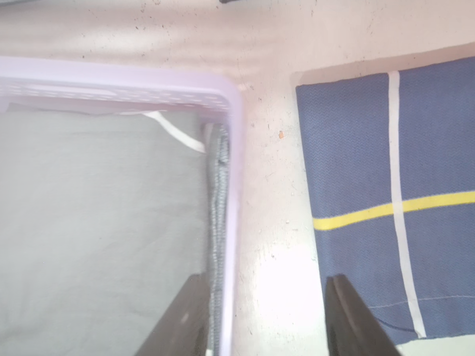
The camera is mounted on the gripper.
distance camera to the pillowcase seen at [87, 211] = 7.7 inches
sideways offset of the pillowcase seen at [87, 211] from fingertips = Left: 5.5 inches
